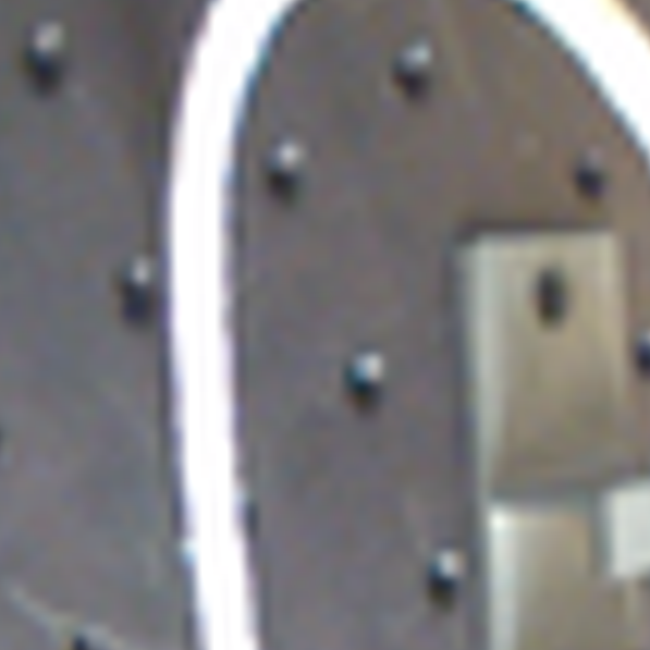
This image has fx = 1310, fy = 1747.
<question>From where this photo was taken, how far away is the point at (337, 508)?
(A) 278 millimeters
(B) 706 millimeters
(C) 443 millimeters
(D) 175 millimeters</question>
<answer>D</answer>
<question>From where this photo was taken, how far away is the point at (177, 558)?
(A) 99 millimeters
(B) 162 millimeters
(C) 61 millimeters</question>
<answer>B</answer>
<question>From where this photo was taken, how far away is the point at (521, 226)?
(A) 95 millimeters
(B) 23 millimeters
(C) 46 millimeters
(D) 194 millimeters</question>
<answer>D</answer>
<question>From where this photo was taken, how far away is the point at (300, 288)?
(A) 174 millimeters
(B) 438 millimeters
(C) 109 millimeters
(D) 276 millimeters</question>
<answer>A</answer>
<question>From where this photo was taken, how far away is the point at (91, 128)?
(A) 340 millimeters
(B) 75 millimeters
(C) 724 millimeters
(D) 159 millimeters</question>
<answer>D</answer>
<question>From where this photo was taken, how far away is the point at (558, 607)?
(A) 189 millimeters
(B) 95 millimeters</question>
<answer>A</answer>
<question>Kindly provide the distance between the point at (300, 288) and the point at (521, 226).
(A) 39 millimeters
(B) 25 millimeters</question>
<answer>A</answer>
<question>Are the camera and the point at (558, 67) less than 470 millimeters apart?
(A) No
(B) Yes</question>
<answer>B</answer>
